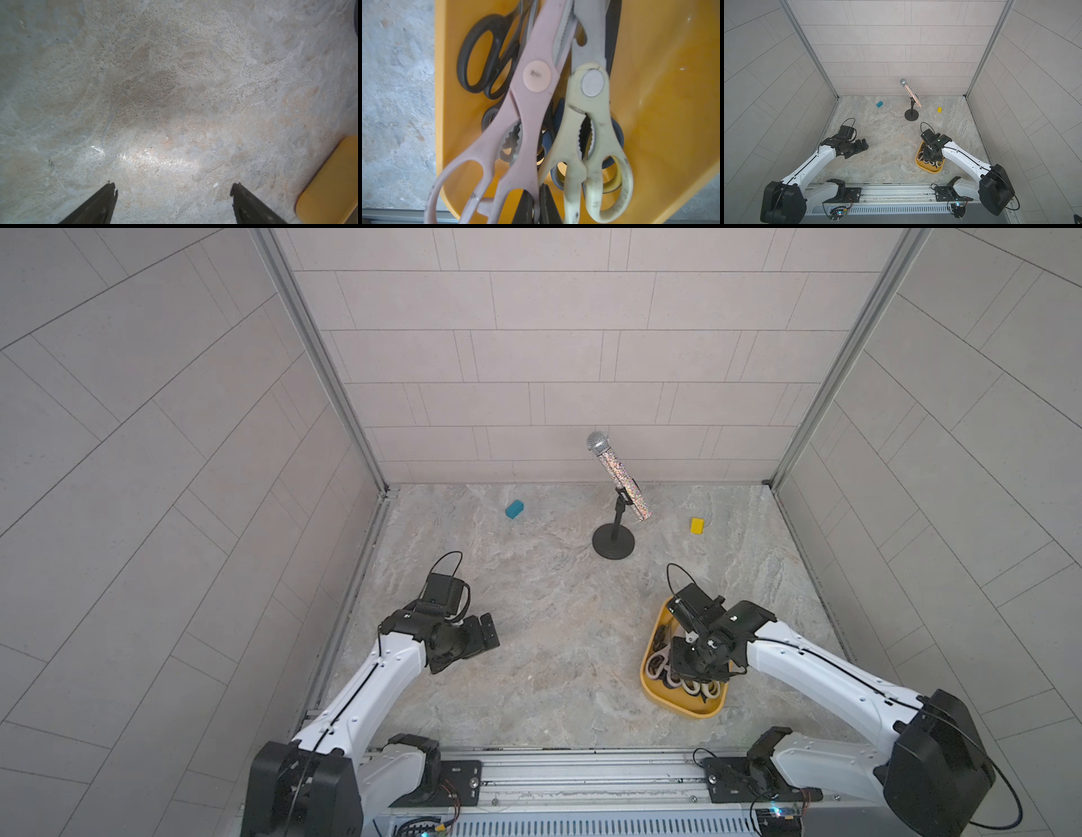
In the photo, the box seen at (662, 96) is found to the right of the gripper.
From the lens, the box seen at (662, 96) is about 11 cm away.
